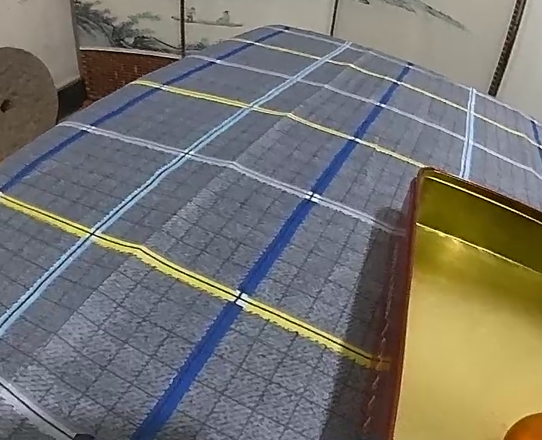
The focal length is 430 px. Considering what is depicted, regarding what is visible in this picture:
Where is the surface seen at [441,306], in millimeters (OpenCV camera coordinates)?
(101, 47, 236)

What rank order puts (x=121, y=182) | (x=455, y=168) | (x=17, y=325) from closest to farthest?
(x=17, y=325) → (x=121, y=182) → (x=455, y=168)

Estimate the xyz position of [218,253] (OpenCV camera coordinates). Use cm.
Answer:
(-3.0, 2.0, 24.8)

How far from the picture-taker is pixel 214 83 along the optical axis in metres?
0.451

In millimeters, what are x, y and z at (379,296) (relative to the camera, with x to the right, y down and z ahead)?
(63, 42, 237)

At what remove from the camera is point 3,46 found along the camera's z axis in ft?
4.110

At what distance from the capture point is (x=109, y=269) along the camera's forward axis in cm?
22.7

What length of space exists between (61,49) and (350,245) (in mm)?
1671

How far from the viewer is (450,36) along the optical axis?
896 millimetres

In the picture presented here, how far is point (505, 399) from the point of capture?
19.2 cm

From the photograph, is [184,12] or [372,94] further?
[184,12]

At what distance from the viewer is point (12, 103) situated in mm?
1293

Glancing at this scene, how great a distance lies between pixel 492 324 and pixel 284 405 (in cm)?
14.2

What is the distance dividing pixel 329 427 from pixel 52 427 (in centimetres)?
12.5

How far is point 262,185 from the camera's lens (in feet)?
1.004

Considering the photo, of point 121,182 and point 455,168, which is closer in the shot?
point 121,182

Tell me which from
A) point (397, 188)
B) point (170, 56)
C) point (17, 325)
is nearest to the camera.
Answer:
point (17, 325)

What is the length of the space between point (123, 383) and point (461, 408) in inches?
6.58

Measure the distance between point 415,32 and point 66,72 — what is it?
1.329 m

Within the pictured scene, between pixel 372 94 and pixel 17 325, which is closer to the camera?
pixel 17 325

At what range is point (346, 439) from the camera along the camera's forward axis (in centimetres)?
16.8

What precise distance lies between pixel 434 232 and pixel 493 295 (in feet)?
0.195

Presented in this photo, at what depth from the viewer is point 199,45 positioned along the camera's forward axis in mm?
1344
